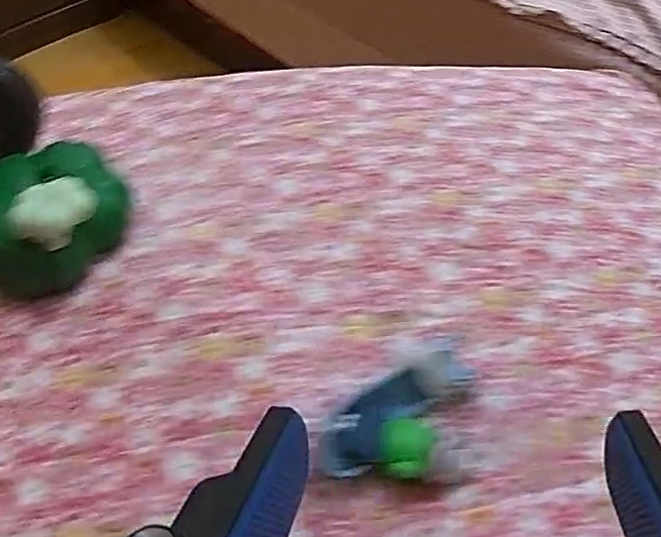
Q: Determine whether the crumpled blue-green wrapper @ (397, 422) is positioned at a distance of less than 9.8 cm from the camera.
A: no
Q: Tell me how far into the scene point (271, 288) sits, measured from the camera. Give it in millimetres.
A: 266 mm
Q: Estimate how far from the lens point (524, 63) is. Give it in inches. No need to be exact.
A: 31 in
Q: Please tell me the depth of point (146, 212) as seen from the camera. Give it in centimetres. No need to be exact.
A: 30 cm
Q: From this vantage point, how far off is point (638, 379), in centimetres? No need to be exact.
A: 23 cm
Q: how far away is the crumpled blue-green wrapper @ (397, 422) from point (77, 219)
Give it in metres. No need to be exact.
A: 0.16 m
